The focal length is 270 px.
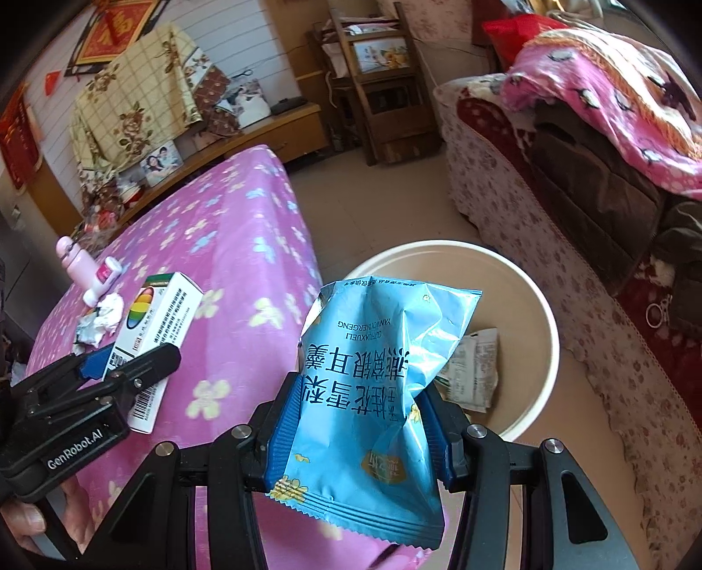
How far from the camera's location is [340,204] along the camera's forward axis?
113.0cm

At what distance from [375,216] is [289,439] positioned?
3.329 feet

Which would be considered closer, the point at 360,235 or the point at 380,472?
the point at 380,472

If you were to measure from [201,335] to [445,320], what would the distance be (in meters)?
0.22

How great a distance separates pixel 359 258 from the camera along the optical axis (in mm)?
895

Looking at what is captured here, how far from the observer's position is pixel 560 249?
15.80 inches

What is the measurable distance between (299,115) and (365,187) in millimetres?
540

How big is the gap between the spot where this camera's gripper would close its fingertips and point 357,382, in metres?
0.02

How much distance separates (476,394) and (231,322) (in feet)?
1.18

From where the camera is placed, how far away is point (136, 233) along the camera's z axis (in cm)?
54.6

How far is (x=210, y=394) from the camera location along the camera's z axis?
18.3cm

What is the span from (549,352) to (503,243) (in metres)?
0.54

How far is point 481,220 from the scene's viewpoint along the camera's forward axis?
28.49 inches

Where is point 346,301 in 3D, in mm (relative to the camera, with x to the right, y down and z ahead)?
(-4, -5, 127)

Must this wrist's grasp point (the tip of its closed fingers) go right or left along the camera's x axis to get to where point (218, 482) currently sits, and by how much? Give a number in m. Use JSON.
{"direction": "left", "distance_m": 0.036}

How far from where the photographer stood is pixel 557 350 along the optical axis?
20.9 cm

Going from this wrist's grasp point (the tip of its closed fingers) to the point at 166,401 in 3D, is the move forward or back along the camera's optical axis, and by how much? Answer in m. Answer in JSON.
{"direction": "forward", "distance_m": 0.060}

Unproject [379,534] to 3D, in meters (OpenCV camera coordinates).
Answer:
(0.009, 0.075, 0.067)

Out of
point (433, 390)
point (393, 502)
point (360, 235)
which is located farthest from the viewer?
point (360, 235)

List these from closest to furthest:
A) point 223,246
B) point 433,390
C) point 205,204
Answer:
point 433,390 → point 223,246 → point 205,204

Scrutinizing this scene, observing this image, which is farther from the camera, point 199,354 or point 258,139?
point 258,139

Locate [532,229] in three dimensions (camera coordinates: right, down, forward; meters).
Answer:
(0.386, -0.178, 0.472)

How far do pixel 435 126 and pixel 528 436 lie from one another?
4.549 ft

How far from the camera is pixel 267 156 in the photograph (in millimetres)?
575

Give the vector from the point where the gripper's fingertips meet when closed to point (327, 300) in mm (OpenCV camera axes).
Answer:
(-14, -42, 5)

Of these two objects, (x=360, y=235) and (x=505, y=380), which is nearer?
(x=505, y=380)

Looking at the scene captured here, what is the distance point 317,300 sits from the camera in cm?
13.9
